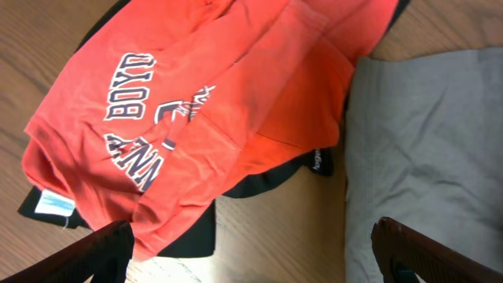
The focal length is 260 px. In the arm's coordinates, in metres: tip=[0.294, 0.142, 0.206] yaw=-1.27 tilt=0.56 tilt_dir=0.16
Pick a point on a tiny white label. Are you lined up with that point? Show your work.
Tiny white label: at (56, 204)
Where the gripper would land: (237, 188)
Error right in the image ≈ -0.192 m
Error up in the image ≈ -0.017 m
Image right, in the arm's axes = (cos(yaw), sin(yaw)) = (cos(-1.27), sin(-1.27)) = (0.296, -0.955)
Image up, in the arm's axes = (-sin(yaw), cos(yaw)) = (0.955, 0.296)
Move = error right × image right + error up × image up = -0.192 × (0.296, -0.955) + (-0.017) × (0.955, 0.296) = (-0.073, 0.178) m
Goal = tip + move = (0.294, 0.142) + (-0.073, 0.178) = (0.221, 0.320) m
Length of the move = √((-0.073)² + 0.178²) = 0.192 m
Lined up (within 0.02 m)? 0.192 ≥ 0.02, so no
